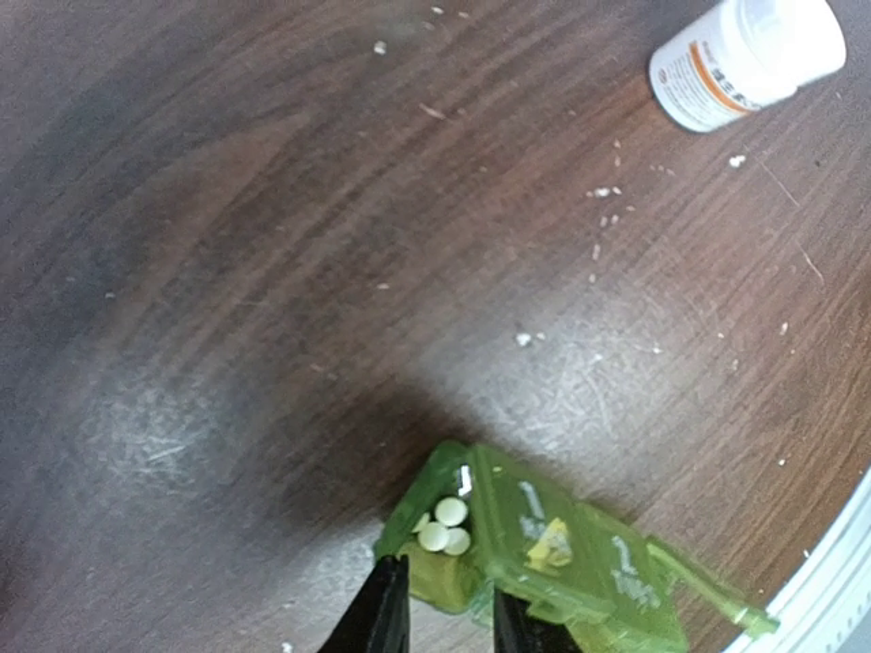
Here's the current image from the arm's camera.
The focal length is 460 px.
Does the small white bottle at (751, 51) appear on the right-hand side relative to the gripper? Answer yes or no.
Yes.

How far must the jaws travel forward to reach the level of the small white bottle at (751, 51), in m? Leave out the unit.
0.045

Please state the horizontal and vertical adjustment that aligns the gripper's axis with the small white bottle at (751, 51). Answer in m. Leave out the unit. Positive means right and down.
[0.077, -0.120]

